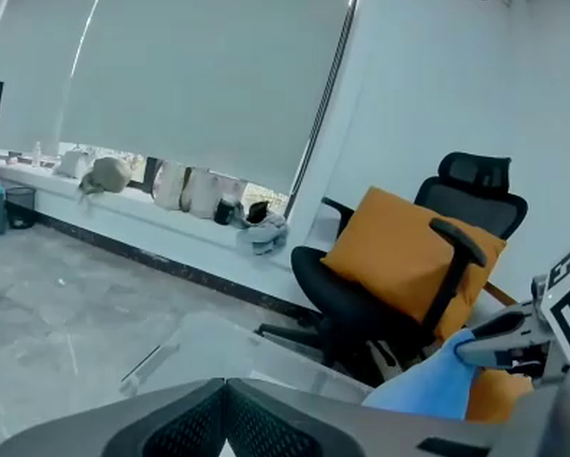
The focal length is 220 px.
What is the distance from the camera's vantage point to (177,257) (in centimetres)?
109.0

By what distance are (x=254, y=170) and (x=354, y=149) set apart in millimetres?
542

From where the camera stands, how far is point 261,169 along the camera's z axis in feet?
4.144

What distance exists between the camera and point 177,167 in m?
1.029

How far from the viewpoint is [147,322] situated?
2.289 feet

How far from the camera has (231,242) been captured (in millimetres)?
1087

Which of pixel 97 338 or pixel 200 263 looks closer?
pixel 97 338

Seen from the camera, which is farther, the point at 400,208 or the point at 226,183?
the point at 226,183

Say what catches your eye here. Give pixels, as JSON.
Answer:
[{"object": "blue pillow", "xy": [425, 388]}]

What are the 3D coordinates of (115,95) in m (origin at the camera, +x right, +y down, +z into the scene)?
(-0.976, -0.908, 1.043)

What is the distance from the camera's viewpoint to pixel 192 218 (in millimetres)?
1052

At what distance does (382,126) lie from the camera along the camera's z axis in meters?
1.032

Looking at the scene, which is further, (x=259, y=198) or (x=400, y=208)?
(x=259, y=198)

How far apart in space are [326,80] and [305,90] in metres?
0.131

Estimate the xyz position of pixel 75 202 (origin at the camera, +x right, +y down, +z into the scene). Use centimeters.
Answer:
(-124.7, -22.8, 95.9)

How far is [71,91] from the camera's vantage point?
969mm

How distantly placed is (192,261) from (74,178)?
1.009 metres

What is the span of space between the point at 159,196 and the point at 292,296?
0.901m
